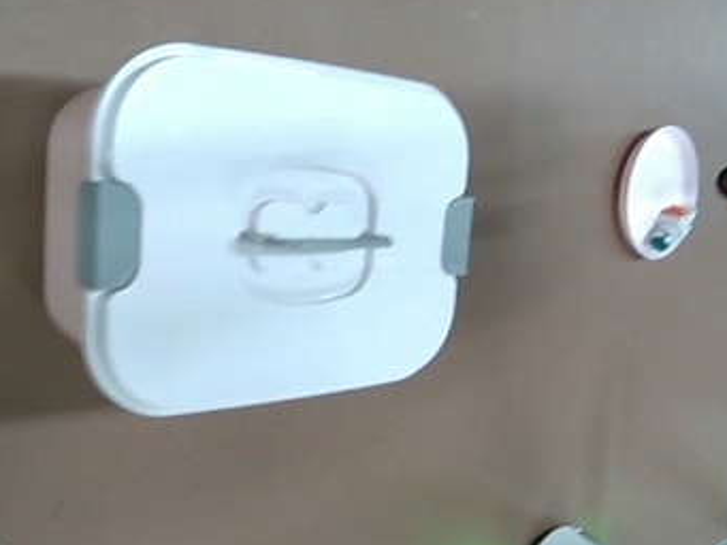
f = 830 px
Query: What is the Euclidean distance between the point at (612,345) and the box at (271,226)?
Result: 74.1 centimetres
Query: For the log: distance between the point at (184,128) and the pink plate at (659,192)?
Result: 83.4 centimetres
Query: I want to know how far the pink plate at (659,192) is from the camera.
Result: 116.0 centimetres
Query: I need to know: is the box at (271,226) over 30 centimetres from the camera?
Result: yes
Query: Let me know the depth of the point at (139,79).
Result: 48.0 centimetres
Query: Compute the depth of the point at (536,409) in camera coordinates.
Result: 106.6 centimetres
Query: What's the depth to the point at (382,522)?
Result: 90.4 centimetres
Query: How far from the camera would you say the point at (612,345) is?
Result: 116.5 centimetres
